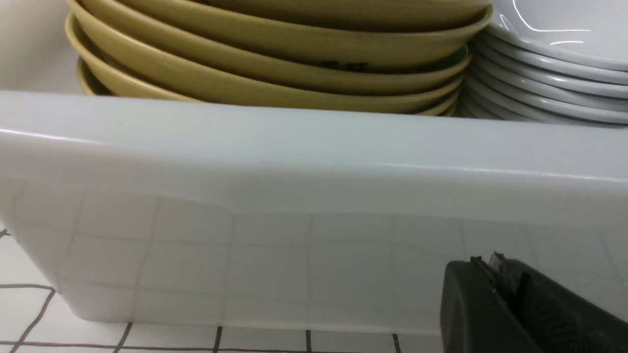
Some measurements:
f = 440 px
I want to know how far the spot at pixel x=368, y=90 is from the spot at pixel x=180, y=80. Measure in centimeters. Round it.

7

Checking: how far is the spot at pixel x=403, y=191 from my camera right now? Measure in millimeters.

126

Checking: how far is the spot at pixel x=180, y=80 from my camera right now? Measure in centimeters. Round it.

17

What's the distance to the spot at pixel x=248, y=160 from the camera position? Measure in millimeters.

123

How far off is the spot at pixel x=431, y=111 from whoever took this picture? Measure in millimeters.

215

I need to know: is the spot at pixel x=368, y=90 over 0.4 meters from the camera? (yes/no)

No

